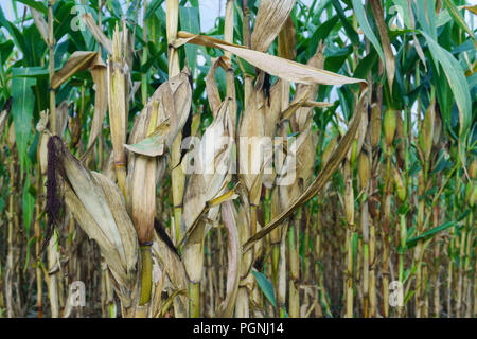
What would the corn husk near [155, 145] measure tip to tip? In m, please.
0.284

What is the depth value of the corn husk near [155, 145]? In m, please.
0.886

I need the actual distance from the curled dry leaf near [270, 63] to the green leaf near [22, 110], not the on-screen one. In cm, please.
83.2

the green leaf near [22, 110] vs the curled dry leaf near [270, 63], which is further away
green leaf

